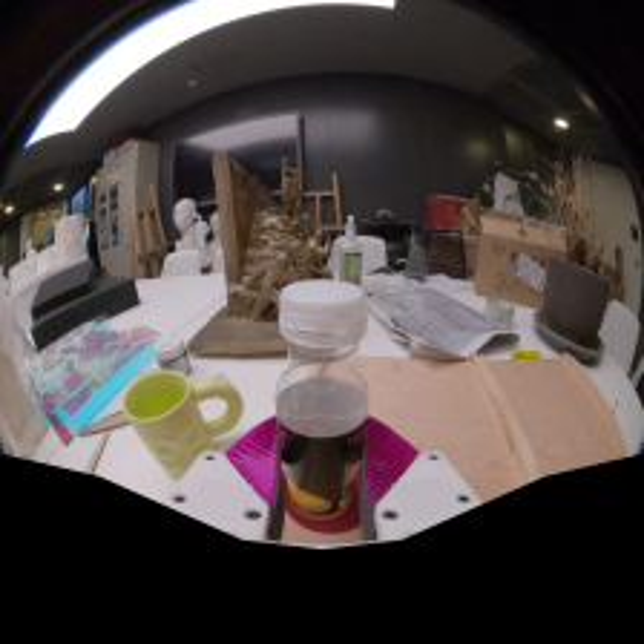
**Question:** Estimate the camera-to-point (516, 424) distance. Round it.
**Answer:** 22 cm

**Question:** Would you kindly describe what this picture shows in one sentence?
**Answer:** A wide-angle view shows a cluttered white table in an art-studio-like room, with a mug, a clear bottle of dark liquid, papers, wooden boards, a potted dried plant and a rough sculpture, and with white busts and easels in the background.

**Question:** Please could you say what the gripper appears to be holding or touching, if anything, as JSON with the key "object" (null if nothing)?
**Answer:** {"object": "clear bottle with a white cap and dark liquid"}

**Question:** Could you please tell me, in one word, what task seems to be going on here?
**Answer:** Grasping

